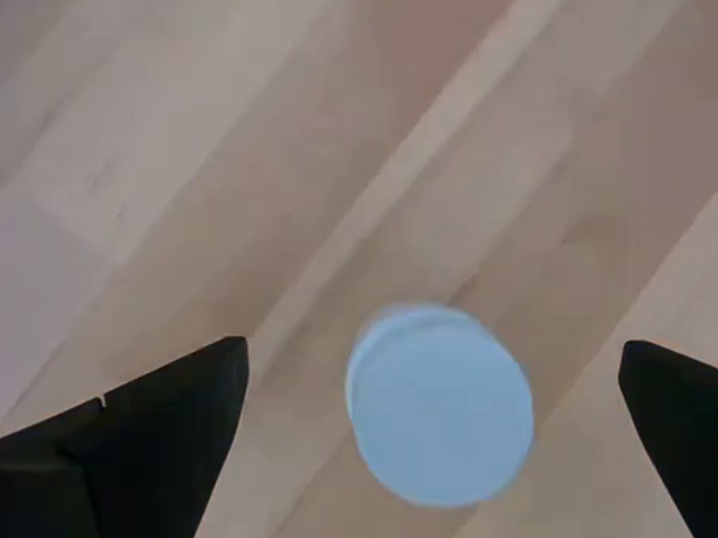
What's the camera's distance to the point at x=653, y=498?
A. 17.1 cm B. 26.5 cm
A
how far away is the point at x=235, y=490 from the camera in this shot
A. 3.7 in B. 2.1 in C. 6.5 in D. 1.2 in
C
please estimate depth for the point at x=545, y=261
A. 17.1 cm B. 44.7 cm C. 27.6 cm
A
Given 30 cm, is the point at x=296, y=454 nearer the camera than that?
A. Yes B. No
A
